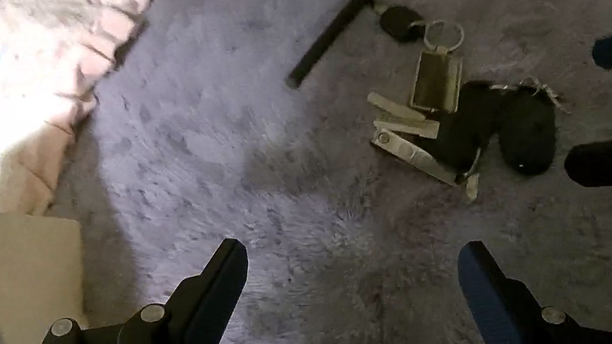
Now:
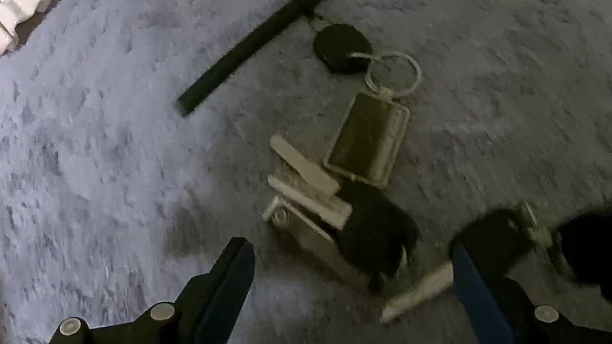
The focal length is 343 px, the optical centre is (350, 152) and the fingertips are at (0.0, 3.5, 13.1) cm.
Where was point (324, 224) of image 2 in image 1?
[421, 140]
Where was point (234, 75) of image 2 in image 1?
[326, 54]
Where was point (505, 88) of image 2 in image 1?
[529, 32]
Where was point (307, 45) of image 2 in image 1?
[375, 25]
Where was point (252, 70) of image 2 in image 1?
[339, 48]
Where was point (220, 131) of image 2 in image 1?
[326, 93]
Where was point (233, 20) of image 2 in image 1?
[314, 16]
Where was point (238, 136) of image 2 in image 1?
[340, 95]
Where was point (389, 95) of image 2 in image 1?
[444, 50]
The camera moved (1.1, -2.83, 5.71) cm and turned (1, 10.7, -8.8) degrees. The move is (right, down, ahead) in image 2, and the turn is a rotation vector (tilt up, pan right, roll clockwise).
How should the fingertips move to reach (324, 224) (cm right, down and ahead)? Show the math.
Match in image 1: (421, 140)
Lens distortion: small
Corrected for the turn = (421, 140) rotated by (-1, -10.7, 8.8) degrees = (357, 152)
Shift in y = 152 − 224 = -72 px
Pixels from centre = 152 − 152 = 0 px
Depth = (focal length × move down − pixels from centre × move ahead) / shift = (343 × (-2.83) − 0 × 5.71) / (-72) = (-970.69 − 0) / (-72) = -970.69 / (-72) = 13.5 cm
Right of the camera = (x − centre x) × depth / focal length = (324 − 350) × 13.5 / 343 = -1.0 cm
Down from the camera = (y − centre y) × depth / focal length = (224 − 152) × 13.5 / 343 = 2.8 cm
From the fingertips = (right, down, depth) − fingertips = (-1.0, 2.8, 13.5) − (0.0, 3.5, 13.1) = (-1.0, -0.7, 0.4) cm
Is that point where the fingertips would close? maybe
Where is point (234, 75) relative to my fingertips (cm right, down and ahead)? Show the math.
Match in image 1: (326, 54)
Lens distortion: too large to triangulate
Depth ≈ 16.2 cm
Right of the camera ≈ -5.9 cm
Down from the camera ≈ -3.9 cm
From the fingertips = (right, down, depth) − fingertips = (-5.9, -3.9, 16.2) − (0.0, 3.5, 13.1) = (-5.9, -7.4, 3.1) cm
Is that point where the fingertips would close? no
